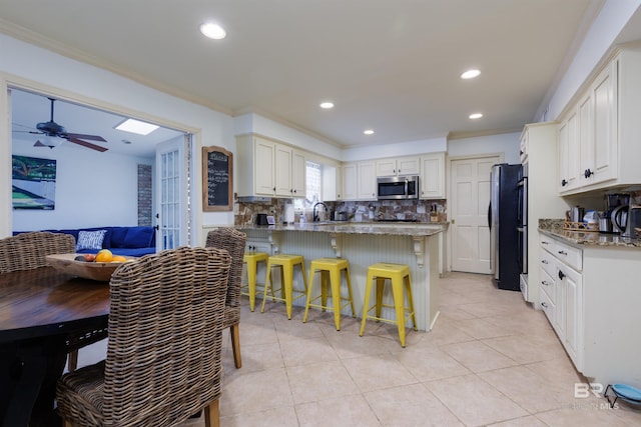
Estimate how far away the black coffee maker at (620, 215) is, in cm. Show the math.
Endpoints: (618, 192), (614, 232)
Physical size ~ 31.8 cm
Apparent size = sqrt((618 - 614)**2 + (232 - 192)**2) = 40 px
Focal length ~ 290 px
Depth = focal length * physical size / apparent size = 290 * 31.8 / 40 = 230.6 cm
